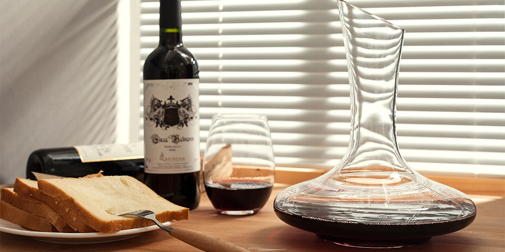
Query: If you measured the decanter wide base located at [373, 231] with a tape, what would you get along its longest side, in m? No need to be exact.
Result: It measures roughly 0.19 metres.
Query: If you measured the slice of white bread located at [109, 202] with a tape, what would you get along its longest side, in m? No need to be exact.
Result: It measures roughly 0.17 metres.
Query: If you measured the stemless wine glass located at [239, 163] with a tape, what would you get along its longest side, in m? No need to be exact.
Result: It measures roughly 0.13 metres.
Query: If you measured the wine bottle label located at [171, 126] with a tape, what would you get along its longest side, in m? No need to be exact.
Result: It measures roughly 0.12 metres.
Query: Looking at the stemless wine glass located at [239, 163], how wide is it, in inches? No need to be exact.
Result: 3 inches
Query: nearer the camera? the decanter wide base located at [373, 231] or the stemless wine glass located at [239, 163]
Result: The decanter wide base, I think.
